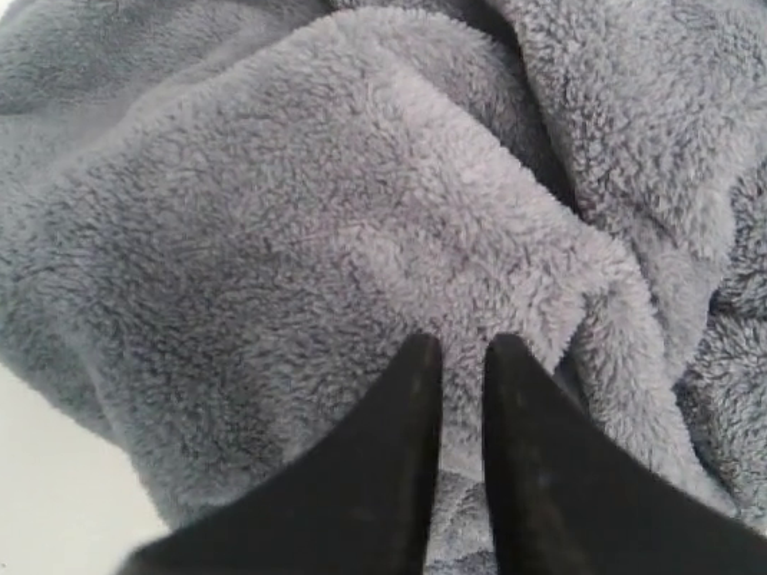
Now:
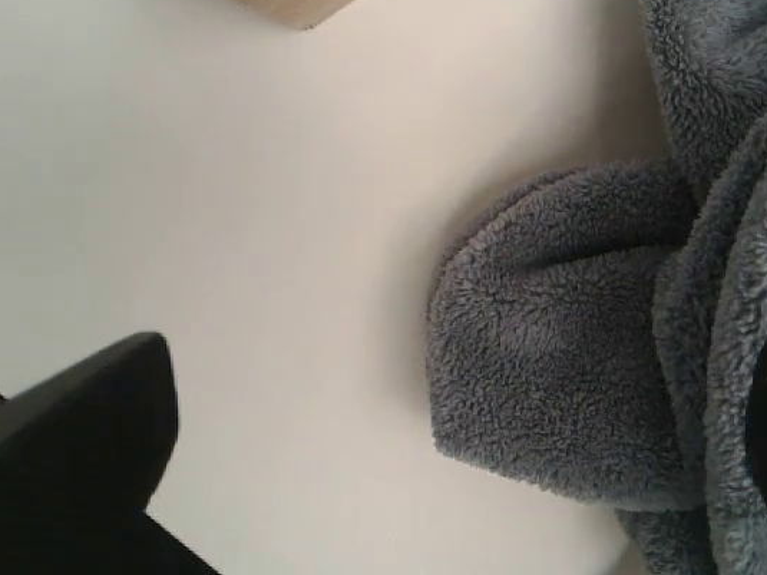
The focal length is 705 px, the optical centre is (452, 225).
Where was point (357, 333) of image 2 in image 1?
out of view
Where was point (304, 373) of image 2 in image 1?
out of view
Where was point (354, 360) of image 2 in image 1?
out of view
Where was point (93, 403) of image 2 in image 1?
on the gripper
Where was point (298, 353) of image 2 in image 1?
out of view
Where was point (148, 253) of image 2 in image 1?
out of view
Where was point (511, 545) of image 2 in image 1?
out of view
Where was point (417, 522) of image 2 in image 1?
out of view
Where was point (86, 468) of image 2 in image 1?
on the gripper
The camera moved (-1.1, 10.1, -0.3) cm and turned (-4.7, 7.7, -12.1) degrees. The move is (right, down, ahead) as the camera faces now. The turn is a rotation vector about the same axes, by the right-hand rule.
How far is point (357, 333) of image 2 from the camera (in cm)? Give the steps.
Match in image 1: out of view, so can't triangulate
Depth: about 26.3 cm
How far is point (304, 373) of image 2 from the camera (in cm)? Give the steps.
Match in image 1: out of view, so can't triangulate
Depth: about 26.6 cm
